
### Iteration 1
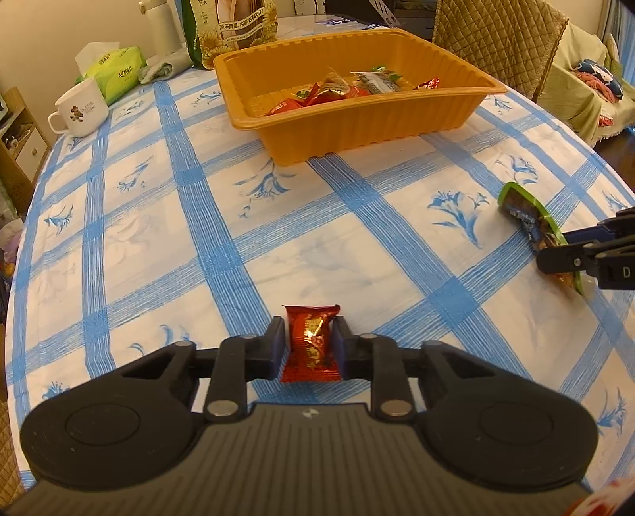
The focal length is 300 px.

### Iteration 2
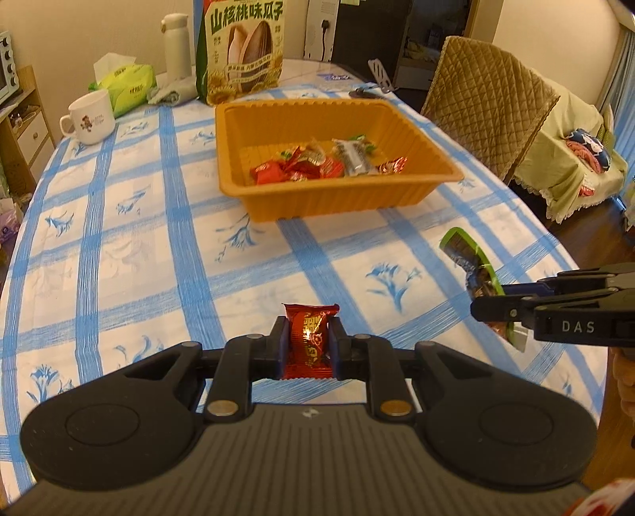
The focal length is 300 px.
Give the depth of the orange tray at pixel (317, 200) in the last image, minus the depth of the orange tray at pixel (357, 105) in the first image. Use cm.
10.4 centimeters
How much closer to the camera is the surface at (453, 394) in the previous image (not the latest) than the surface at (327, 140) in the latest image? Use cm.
38.0 centimeters
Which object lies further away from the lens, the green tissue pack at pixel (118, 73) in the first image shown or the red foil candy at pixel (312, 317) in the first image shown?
The green tissue pack
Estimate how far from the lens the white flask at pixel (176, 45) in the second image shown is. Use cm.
53.8 centimeters
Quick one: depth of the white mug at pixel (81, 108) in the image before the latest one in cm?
32.8 centimeters
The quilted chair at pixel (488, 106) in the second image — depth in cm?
73.2 centimeters
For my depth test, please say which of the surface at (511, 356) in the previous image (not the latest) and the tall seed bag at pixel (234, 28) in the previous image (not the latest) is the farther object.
The tall seed bag at pixel (234, 28) in the previous image (not the latest)
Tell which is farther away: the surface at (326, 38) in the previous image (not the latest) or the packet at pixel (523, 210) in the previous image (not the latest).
The surface at (326, 38) in the previous image (not the latest)
